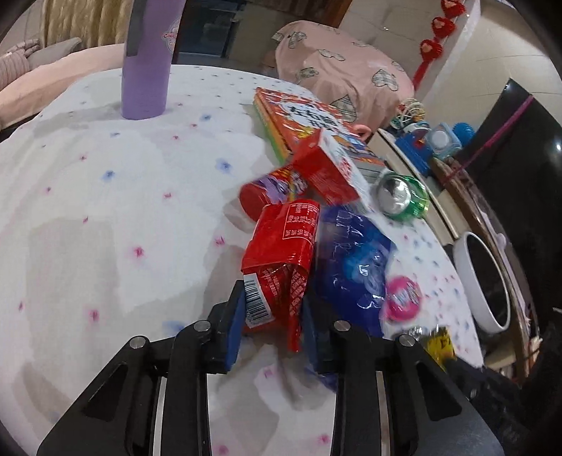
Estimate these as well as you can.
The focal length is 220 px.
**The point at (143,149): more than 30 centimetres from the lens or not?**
No.

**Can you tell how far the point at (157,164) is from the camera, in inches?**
6.8

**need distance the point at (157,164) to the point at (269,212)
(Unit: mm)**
125

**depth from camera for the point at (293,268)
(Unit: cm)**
10.6

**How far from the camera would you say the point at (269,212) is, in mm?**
129

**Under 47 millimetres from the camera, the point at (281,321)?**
No.

